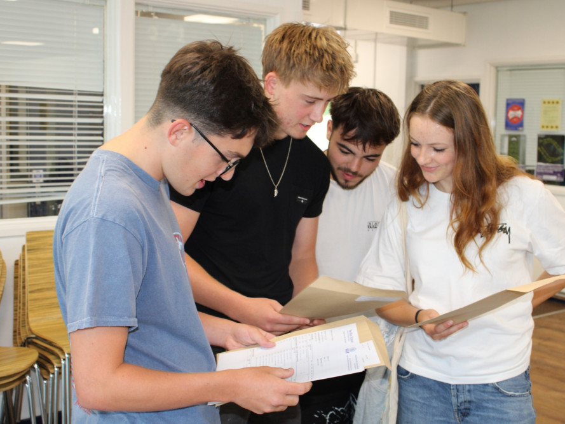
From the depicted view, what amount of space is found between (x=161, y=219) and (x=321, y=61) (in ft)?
2.73

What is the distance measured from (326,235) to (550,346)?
133 inches

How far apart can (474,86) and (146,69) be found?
464 cm

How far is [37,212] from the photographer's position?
3329 mm

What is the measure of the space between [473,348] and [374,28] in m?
4.62

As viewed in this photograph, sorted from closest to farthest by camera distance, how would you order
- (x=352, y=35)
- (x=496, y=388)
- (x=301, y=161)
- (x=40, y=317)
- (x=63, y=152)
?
1. (x=496, y=388)
2. (x=301, y=161)
3. (x=40, y=317)
4. (x=63, y=152)
5. (x=352, y=35)

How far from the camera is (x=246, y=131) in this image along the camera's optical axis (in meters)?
1.12

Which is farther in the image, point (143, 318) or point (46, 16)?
point (46, 16)

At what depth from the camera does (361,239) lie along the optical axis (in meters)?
2.16

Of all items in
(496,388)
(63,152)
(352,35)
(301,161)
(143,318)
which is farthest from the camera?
(352,35)

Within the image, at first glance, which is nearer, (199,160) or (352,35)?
(199,160)

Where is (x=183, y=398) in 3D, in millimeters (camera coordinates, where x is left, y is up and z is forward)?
(179, -340, 990)

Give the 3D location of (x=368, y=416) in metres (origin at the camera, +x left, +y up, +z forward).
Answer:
(-0.27, -0.65, 1.72)

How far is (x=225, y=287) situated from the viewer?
1.66 metres

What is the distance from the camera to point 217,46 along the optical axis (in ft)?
3.76

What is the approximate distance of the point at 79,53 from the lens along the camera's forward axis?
10.8 feet

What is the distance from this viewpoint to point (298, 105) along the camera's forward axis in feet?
5.60

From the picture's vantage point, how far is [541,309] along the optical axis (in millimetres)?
5639

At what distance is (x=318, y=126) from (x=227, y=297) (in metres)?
4.12

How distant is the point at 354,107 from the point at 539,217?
800mm

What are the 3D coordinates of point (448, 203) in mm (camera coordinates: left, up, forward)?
(-507, 27, 1648)

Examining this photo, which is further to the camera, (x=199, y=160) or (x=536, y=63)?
(x=536, y=63)

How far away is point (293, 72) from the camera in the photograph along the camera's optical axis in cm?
169
